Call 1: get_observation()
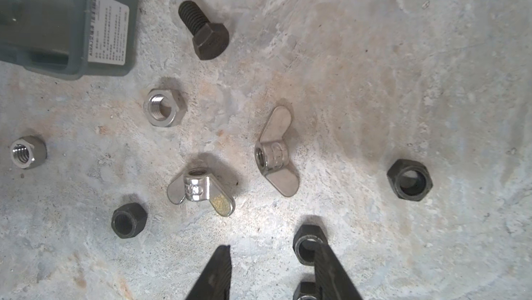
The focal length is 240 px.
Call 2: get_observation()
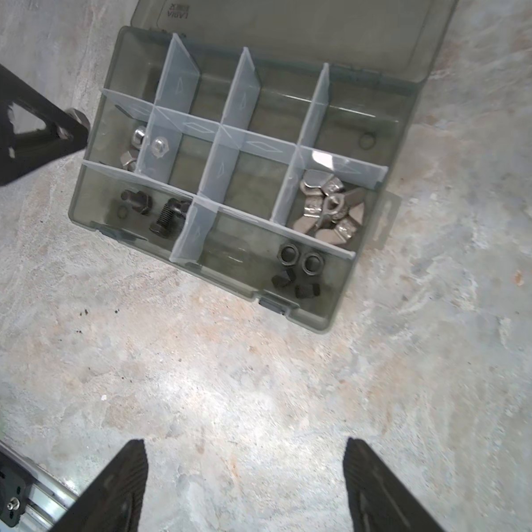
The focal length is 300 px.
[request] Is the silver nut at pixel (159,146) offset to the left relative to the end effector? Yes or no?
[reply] yes
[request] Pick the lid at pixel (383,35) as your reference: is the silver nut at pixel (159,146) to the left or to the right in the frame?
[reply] left
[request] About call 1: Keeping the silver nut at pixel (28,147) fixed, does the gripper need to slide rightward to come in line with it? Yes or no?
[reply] no
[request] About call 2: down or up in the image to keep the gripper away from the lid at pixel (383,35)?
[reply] down
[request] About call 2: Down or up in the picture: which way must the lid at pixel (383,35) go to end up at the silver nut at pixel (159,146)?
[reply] down
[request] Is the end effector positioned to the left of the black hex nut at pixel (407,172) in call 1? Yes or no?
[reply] yes
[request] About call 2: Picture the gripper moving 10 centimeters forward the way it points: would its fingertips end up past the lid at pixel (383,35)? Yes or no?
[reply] no
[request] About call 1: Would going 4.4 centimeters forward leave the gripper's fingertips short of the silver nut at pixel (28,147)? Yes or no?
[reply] yes
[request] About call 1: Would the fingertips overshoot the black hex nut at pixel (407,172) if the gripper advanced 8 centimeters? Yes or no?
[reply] yes
